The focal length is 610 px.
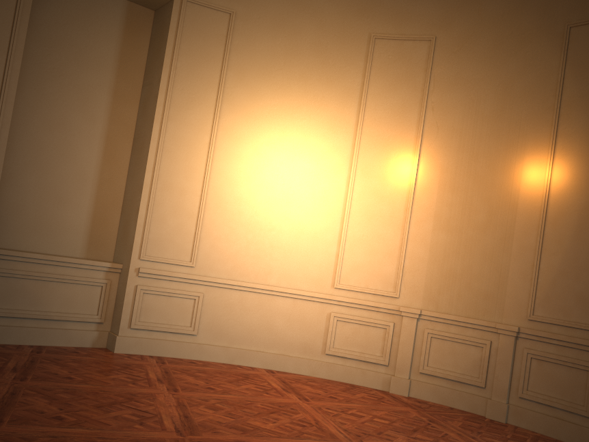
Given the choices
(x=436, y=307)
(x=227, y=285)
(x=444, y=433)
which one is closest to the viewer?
(x=444, y=433)

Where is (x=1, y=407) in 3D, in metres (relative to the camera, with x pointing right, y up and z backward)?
(-1.83, -1.16, -3.84)

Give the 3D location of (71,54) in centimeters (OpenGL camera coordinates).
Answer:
(-230, 172, -643)

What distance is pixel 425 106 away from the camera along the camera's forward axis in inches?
252

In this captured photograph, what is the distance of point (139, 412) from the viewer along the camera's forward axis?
13.6 feet

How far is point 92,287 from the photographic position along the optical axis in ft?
20.8

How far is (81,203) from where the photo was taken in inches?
257

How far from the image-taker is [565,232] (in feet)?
17.5

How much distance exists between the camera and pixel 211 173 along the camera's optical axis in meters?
6.57

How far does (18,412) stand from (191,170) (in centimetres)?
330

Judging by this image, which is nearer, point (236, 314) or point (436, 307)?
point (436, 307)

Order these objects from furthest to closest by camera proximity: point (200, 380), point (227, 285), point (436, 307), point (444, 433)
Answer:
point (227, 285) > point (436, 307) > point (200, 380) > point (444, 433)

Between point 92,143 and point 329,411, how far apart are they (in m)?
3.78

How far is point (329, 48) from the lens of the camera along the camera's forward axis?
675cm

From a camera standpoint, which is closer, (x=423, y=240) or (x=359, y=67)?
(x=423, y=240)

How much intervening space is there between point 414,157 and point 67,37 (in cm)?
380

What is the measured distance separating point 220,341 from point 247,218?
4.41 feet

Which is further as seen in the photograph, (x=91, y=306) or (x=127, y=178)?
(x=127, y=178)

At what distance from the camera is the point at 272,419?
4.45 metres

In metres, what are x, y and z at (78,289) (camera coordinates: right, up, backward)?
(-2.19, -0.70, -6.25)

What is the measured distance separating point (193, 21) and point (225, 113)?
1.02 meters

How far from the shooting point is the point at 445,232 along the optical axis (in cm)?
613

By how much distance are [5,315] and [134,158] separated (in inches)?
80.8
